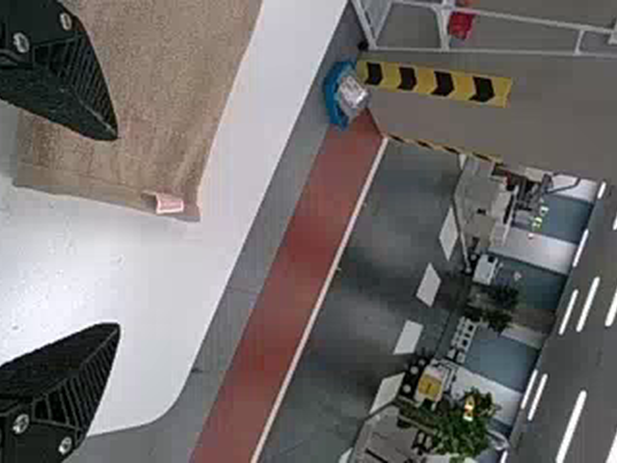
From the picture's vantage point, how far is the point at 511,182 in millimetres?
8934

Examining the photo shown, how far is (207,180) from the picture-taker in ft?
1.270

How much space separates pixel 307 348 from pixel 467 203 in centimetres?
472.9

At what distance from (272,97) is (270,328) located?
219.4cm

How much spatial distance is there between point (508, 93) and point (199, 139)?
79.70 inches

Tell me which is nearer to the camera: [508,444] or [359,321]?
[359,321]

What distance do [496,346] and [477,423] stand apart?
5407 millimetres

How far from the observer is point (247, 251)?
1993 mm

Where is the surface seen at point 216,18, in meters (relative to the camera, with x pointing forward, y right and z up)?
(0.333, -0.075, 0.173)

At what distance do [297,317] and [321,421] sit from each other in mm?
1837

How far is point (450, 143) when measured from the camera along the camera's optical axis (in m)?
2.700

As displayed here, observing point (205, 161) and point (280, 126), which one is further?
point (280, 126)

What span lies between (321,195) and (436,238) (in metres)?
4.300

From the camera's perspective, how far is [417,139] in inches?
112.27

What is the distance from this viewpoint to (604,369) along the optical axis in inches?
260.54

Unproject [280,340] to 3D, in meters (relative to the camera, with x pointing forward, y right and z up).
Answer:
(2.667, -0.183, -0.695)

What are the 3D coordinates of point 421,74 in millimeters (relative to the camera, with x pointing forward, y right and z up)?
(2188, 575, 808)

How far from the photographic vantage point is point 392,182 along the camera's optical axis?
367.4 centimetres

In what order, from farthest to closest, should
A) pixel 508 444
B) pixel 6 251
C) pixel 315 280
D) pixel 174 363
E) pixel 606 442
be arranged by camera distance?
pixel 508 444
pixel 606 442
pixel 315 280
pixel 174 363
pixel 6 251

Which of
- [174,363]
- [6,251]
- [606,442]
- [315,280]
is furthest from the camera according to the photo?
[606,442]

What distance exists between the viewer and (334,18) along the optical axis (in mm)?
495

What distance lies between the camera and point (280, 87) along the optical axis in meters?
0.442
